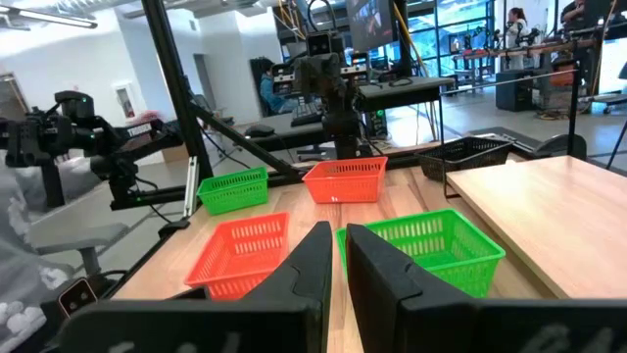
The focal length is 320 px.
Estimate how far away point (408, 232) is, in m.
0.40
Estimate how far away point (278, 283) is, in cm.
6.4
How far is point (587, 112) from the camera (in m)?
3.60
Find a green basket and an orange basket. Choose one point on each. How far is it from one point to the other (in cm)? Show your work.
Green basket: pixel (233, 191), depth ≈ 66.8 cm
Orange basket: pixel (345, 180), depth ≈ 58.4 cm
Gap across the image ≈ 22.8 cm
Depth gap = 66.8 − 58.4 = 8.4 cm
Distance = √(gap across the image² + depth gap²) = √(22.8² + 8.4²) = 24.3 cm
